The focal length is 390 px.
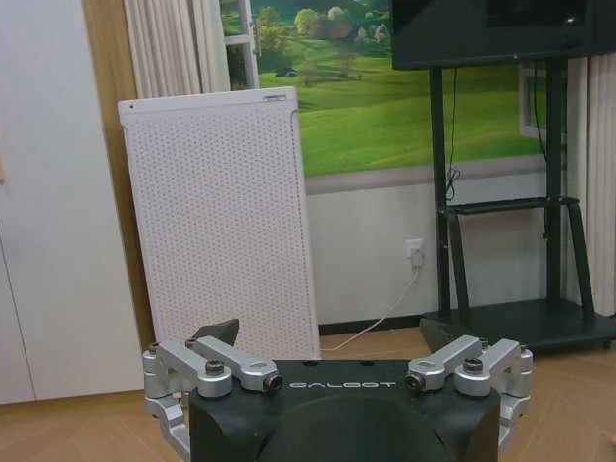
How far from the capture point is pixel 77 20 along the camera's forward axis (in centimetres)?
120.6

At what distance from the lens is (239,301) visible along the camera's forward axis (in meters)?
1.304

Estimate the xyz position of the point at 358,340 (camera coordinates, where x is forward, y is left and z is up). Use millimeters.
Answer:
(1802, -237, -517)

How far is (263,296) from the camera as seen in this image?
4.285 feet

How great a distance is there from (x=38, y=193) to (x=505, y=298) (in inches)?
79.86

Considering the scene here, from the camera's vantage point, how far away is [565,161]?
1782mm

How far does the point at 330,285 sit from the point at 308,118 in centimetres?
79.0

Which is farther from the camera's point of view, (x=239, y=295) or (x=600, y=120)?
(x=600, y=120)

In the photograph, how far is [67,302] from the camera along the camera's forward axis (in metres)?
1.328

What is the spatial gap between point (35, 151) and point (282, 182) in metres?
0.810

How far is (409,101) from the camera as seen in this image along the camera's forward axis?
5.738ft

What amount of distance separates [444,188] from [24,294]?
1.660m

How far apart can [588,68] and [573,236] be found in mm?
724

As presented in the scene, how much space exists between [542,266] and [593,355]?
1.687ft

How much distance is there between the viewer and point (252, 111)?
48.07 inches

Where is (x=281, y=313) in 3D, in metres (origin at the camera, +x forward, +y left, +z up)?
(1.318, 0.092, -0.283)

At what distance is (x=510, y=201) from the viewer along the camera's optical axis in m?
1.705

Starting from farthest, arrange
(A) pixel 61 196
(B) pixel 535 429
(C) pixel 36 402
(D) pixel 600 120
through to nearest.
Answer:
(D) pixel 600 120
(C) pixel 36 402
(A) pixel 61 196
(B) pixel 535 429

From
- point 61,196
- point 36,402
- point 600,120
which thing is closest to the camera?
point 61,196

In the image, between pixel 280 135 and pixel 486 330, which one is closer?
pixel 280 135

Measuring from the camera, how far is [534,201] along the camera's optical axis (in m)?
1.631

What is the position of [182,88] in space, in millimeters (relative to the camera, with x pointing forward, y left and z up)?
(1566, 506, 575)

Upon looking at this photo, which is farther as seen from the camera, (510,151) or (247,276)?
(510,151)
